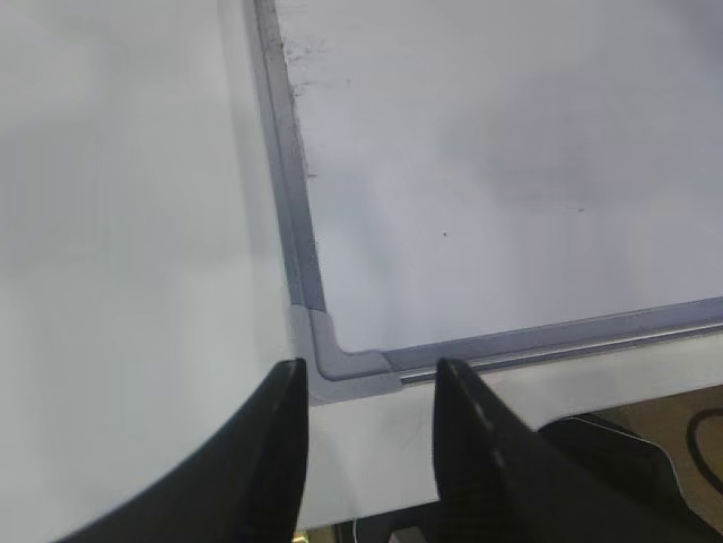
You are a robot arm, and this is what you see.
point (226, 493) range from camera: 7.0 centimetres.
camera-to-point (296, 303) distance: 27.6 centimetres.
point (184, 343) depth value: 27.4 centimetres.
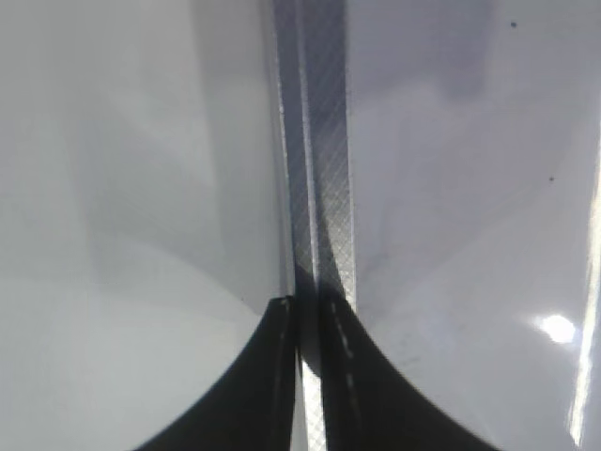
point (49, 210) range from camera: 11.3 centimetres.
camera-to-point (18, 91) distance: 10.4 centimetres.
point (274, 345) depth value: 9.1 centimetres.
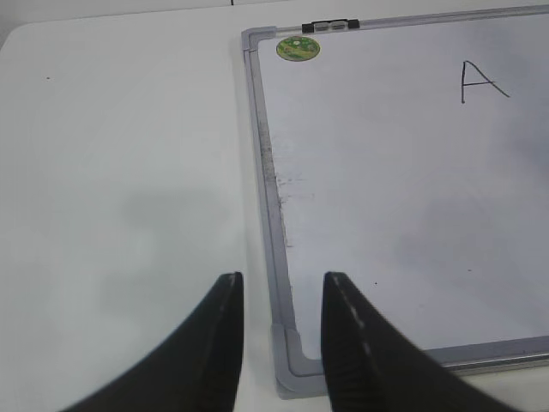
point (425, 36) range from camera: 54.7 centimetres.
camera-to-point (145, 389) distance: 6.6 centimetres.
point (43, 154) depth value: 45.2 centimetres.
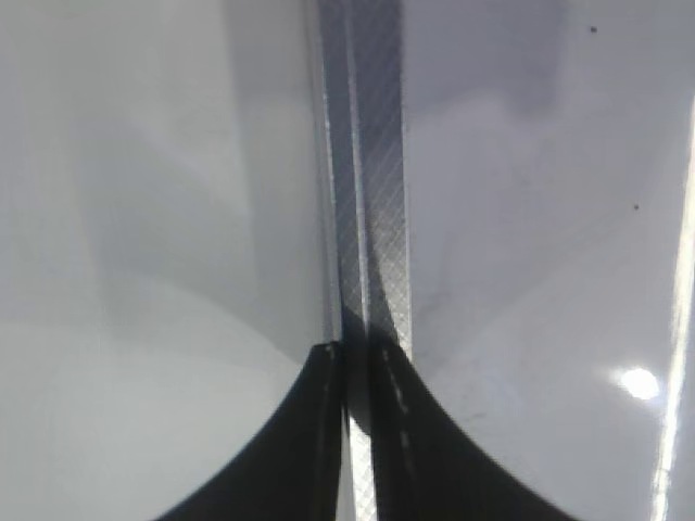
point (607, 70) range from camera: 10.6 centimetres.
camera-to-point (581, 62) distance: 10.5 centimetres.
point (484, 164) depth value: 10.8 centimetres.
